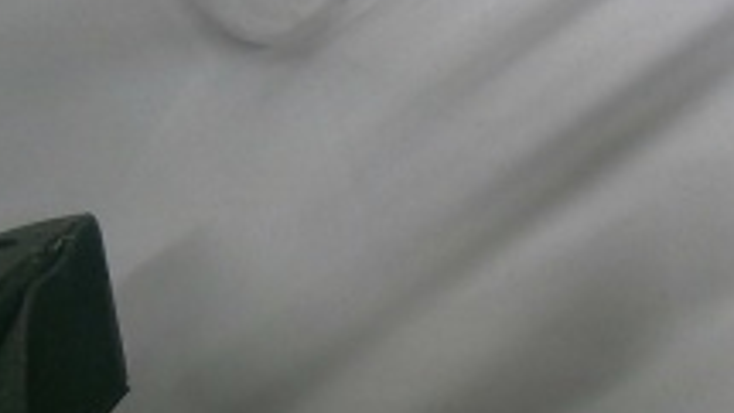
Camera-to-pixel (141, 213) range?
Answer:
4.1 in
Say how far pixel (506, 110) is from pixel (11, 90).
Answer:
2.6 in
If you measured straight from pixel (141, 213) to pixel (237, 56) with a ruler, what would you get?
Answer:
1.0 in
